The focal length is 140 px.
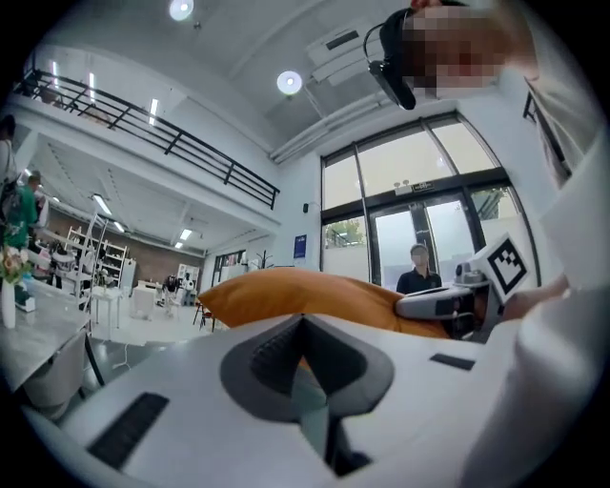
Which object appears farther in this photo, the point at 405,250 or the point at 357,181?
the point at 357,181

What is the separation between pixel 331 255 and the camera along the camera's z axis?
2695mm

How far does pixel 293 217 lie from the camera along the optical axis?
316.6 centimetres

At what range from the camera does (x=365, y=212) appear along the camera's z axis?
7.747 ft

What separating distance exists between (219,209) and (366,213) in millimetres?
2582

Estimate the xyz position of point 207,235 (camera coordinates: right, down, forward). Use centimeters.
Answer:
(-340.7, -29.7, 447.2)

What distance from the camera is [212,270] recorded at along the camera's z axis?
584.8cm

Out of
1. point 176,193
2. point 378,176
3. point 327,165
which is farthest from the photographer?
point 327,165

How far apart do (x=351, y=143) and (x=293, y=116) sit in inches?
75.29

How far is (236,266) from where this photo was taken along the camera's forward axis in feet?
11.04

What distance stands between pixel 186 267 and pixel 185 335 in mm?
4157

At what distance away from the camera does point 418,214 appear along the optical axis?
1869mm

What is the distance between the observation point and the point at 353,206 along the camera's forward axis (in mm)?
2566

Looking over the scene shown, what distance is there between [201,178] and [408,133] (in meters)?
4.19

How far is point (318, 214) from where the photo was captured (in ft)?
9.69

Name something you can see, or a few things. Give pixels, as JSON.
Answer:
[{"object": "pillow", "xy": [305, 291]}]

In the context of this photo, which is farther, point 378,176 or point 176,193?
point 378,176

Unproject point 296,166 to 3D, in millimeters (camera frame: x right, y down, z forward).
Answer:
(-223, -2170, 3704)
